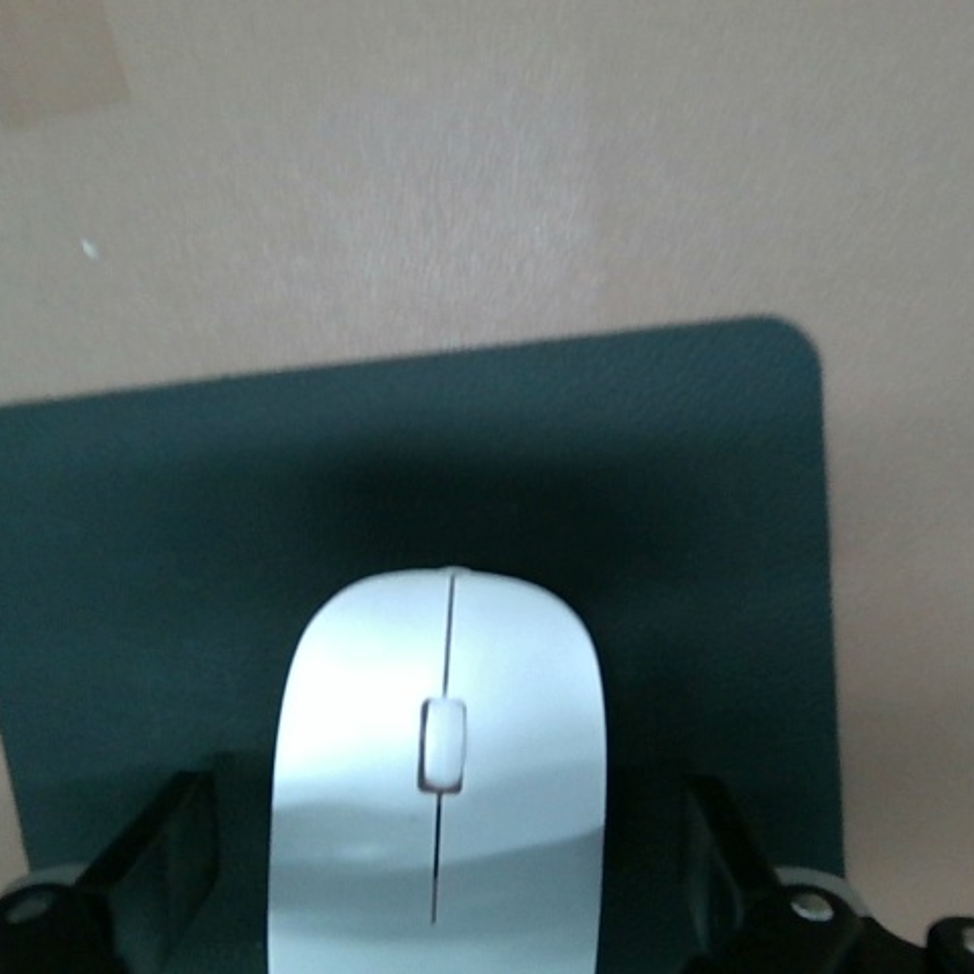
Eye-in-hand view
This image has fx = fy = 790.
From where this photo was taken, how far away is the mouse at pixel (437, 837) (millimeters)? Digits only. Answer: 133
